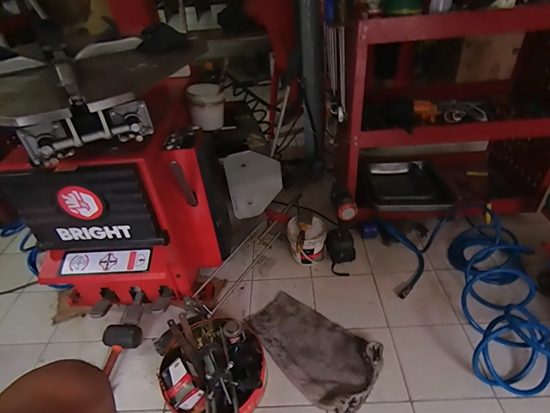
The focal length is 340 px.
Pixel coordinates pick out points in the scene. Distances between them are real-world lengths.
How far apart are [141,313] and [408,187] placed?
106.3 centimetres

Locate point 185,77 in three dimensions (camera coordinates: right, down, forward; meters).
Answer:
(-0.303, -0.435, 1.176)

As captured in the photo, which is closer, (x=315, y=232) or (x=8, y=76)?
(x=8, y=76)

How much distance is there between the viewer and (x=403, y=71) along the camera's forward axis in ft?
5.673

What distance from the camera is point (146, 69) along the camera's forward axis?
72.1 cm

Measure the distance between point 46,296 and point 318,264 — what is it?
2.954 feet

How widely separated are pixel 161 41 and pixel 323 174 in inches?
37.24

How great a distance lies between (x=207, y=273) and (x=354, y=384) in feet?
1.936

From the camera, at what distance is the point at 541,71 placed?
1119 mm

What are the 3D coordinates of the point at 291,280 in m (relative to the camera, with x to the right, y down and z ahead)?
(0.053, 0.240, 1.110)

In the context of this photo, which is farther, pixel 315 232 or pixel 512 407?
pixel 315 232

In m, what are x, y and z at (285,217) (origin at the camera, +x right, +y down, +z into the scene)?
(0.036, 0.041, 1.192)

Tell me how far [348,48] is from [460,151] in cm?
84.7

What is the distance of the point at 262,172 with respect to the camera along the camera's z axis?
1030mm

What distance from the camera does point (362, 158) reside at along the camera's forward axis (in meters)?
1.408

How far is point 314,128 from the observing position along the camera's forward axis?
1388mm

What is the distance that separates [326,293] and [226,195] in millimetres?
437

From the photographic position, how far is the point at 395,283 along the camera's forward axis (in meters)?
1.068

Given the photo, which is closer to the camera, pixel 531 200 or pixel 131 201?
pixel 131 201

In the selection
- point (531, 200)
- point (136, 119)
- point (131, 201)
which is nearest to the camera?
point (136, 119)

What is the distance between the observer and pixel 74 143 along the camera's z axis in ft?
2.219

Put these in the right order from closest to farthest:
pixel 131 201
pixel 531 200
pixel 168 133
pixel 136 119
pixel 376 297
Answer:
pixel 136 119 → pixel 131 201 → pixel 168 133 → pixel 376 297 → pixel 531 200

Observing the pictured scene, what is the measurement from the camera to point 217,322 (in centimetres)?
96.6
